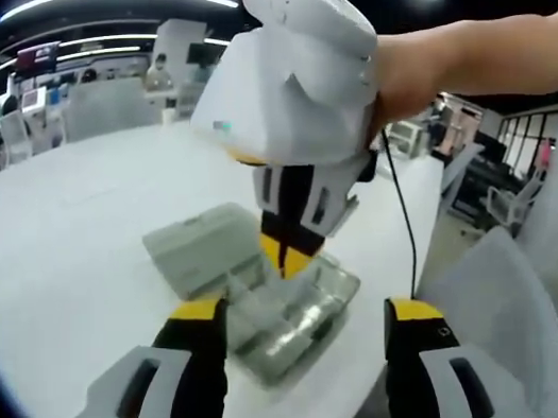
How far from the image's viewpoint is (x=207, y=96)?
0.256 ft

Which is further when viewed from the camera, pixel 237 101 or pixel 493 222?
pixel 493 222

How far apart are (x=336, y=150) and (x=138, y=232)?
353mm

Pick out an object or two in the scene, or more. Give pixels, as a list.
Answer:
- big white round table (68, 244)

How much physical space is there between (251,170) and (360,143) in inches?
20.19

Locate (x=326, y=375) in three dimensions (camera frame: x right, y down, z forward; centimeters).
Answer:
(4.4, 17.2, 18.2)

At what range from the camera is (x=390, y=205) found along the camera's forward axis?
54.6 centimetres

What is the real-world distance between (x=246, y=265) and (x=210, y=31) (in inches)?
189.14

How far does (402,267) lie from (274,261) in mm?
270

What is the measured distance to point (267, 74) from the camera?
6.5cm

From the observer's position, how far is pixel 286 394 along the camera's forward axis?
0.16m

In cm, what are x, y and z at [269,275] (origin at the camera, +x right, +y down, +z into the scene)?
(-1.3, 8.7, 28.7)

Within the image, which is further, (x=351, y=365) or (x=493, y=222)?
(x=493, y=222)

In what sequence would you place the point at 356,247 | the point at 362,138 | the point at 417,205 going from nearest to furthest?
the point at 362,138
the point at 356,247
the point at 417,205

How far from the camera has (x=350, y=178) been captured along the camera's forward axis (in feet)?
0.40

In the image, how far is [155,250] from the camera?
258 millimetres

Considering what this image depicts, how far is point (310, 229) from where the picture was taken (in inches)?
6.06

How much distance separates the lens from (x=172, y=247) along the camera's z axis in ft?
0.91
